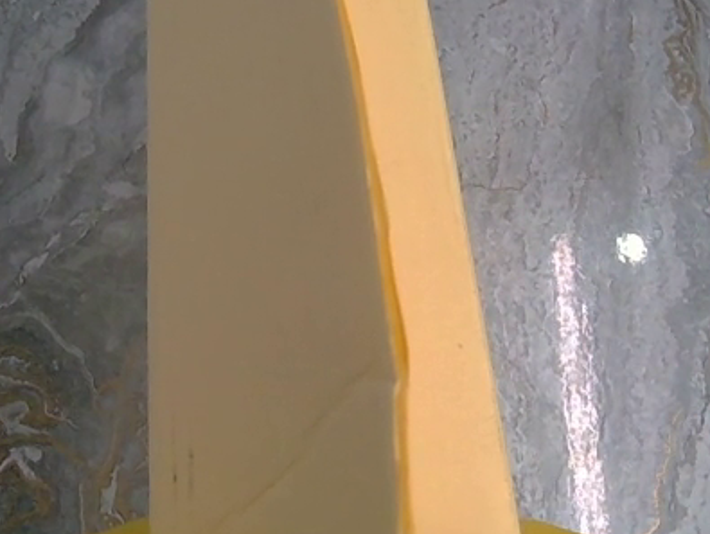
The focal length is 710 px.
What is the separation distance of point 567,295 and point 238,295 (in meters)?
0.15

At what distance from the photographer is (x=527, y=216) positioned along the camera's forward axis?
8.59 inches

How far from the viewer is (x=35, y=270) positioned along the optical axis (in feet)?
0.62

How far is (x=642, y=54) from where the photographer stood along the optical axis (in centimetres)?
25.0

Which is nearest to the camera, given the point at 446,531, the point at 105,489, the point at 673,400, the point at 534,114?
the point at 446,531

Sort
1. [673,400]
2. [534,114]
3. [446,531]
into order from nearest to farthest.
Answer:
[446,531] < [673,400] < [534,114]

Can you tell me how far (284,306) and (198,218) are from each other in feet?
0.05

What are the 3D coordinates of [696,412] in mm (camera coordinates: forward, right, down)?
(201, 97, 42)

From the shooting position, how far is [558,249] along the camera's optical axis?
215 mm

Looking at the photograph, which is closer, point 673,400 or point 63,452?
point 63,452

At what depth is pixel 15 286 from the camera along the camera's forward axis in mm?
187

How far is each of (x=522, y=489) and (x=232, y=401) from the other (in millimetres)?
134

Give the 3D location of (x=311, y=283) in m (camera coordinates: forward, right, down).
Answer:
(0.077, -0.005, 0.002)

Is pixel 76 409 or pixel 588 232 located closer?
pixel 76 409

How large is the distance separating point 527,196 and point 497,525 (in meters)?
0.16

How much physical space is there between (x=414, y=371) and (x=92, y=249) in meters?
0.14

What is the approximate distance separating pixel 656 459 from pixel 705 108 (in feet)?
0.40

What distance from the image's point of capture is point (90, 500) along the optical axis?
0.555 ft

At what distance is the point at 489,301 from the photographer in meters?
0.21

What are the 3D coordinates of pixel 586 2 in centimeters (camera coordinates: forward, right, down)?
(25.6, 8.2, -9.4)

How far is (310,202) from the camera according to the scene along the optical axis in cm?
8.1

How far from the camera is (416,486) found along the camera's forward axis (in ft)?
0.23

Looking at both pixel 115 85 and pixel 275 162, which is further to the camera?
pixel 115 85
